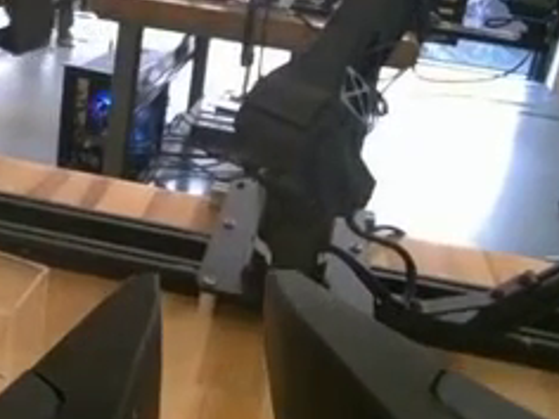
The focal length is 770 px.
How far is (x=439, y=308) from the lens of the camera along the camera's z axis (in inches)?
22.90

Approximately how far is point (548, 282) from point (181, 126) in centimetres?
230.0

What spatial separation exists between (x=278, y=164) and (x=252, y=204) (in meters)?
0.049

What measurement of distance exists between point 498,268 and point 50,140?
8.045ft

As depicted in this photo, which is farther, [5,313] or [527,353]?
[527,353]

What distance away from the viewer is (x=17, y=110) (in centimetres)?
314.8

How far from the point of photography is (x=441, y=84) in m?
4.407

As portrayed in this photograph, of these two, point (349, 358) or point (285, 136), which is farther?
point (285, 136)

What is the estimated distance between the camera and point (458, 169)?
348.3 cm

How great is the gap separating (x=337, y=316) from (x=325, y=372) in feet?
0.035

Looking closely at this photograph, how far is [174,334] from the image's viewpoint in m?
0.527

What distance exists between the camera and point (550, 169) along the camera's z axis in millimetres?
3678

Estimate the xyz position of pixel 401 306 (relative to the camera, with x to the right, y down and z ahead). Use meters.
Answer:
(0.084, 0.069, 0.577)

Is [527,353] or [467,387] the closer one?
[467,387]

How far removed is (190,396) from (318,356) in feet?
1.329

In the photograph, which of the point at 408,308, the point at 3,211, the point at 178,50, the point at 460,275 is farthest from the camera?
the point at 178,50

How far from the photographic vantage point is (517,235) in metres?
2.907

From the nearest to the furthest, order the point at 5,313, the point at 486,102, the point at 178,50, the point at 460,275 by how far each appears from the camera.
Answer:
the point at 5,313, the point at 460,275, the point at 178,50, the point at 486,102

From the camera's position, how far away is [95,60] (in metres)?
2.434

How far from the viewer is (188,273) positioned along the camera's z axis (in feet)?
1.896

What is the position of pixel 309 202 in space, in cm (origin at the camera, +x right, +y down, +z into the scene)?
(1.8, -0.6, 55.1)

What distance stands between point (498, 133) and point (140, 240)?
3.681 meters

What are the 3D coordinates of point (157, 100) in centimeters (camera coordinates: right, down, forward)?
(-40.2, -35.7, 247.0)
